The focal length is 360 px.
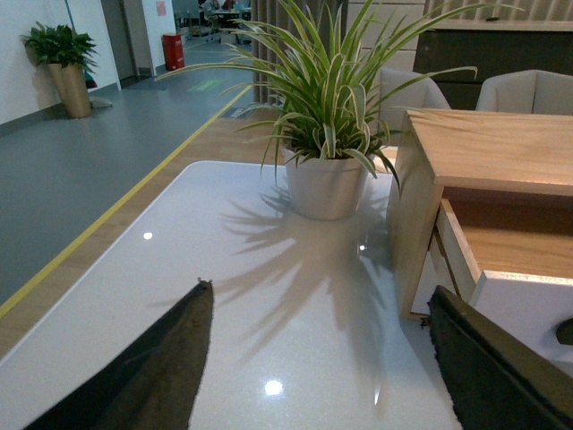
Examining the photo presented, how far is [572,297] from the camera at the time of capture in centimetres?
24.6

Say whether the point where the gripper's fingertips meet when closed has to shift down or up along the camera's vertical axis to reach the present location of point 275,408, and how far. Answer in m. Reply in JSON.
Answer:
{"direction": "down", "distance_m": 0.171}

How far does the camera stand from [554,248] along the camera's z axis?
1.213 feet

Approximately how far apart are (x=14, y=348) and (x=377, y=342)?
0.43 meters

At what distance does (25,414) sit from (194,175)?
1.817 feet

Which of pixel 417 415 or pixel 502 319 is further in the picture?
pixel 502 319

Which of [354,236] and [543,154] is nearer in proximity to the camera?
[543,154]

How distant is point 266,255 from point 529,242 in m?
0.36

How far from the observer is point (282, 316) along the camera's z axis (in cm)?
47.1

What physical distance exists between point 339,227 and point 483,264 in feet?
1.05

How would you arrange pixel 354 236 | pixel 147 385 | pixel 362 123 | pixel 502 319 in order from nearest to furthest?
pixel 147 385, pixel 502 319, pixel 362 123, pixel 354 236

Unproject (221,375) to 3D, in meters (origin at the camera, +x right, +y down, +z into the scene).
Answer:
(-0.012, 0.029, 0.066)

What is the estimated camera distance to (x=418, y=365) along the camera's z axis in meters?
0.08

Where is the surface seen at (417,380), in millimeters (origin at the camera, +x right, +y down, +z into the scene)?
(29, 35, 79)

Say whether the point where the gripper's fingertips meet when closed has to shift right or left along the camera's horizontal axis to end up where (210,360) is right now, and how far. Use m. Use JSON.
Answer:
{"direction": "left", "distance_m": 0.024}

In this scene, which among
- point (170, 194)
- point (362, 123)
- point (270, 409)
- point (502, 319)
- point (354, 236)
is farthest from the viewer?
point (170, 194)

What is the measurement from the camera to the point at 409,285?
1.417ft

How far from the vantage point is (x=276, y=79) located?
56.4 cm

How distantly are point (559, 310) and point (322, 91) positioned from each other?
413 millimetres

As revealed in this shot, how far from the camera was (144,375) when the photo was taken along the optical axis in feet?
0.20

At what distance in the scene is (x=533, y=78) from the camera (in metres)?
1.21

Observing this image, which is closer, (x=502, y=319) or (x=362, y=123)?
(x=502, y=319)

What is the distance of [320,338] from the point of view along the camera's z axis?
1.445ft

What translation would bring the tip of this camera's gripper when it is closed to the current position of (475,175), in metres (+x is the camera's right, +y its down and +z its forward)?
(0.176, -0.065, 0.244)

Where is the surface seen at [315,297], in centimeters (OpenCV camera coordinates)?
(4.1, 10.9, 50.1)

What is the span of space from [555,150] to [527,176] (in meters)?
0.10

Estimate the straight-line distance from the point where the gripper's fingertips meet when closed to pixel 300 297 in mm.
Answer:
410
